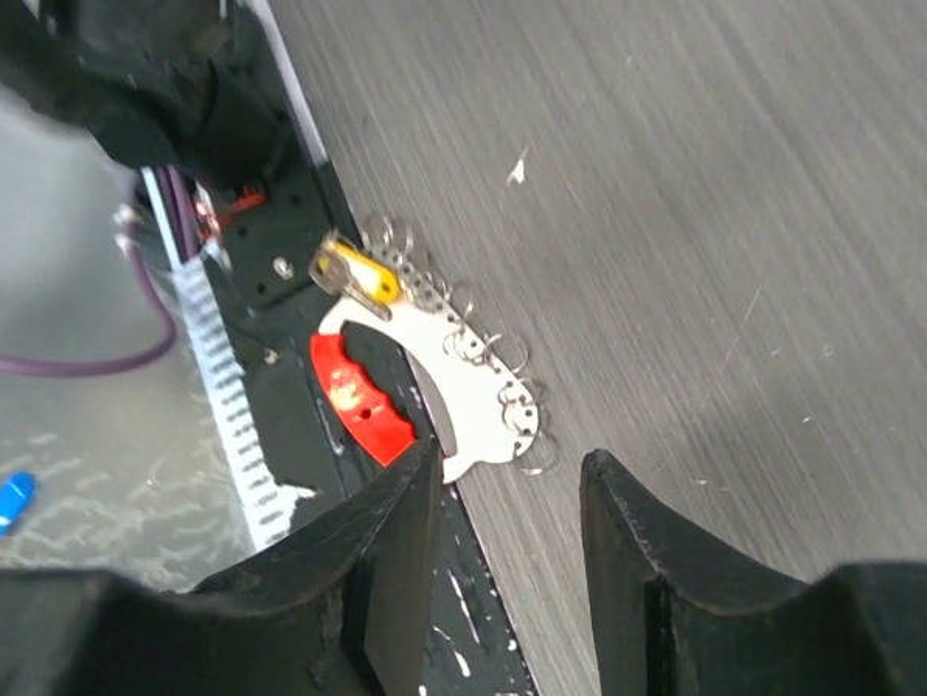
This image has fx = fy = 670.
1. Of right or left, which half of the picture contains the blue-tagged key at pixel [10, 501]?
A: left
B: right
A
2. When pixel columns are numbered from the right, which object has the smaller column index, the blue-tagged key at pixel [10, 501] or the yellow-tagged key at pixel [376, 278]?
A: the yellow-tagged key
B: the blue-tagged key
A
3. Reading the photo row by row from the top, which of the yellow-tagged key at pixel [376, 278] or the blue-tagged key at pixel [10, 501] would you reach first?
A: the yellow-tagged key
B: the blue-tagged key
A
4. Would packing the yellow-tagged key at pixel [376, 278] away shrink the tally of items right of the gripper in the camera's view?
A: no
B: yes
A
